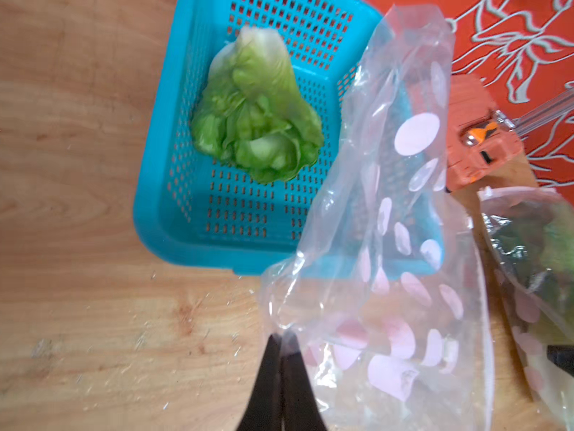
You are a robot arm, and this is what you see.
The point at 131,87 sits 268 mm from the camera.
The distance from the camera to the point at 51,277 is 194 mm.
Relative to the camera, the point at 320,25 sits at a depth of 338 mm.
Taking the point at 43,395 as the reference, the point at 360,22 is farther away by 164 mm.
The point at 74,163 lies at roughly 223 mm from the camera.
The point at 320,25 and the point at 131,87 sit about 263 mm from each other.
The vector from the point at 248,176 to the point at 360,22 has a length of 266 mm.
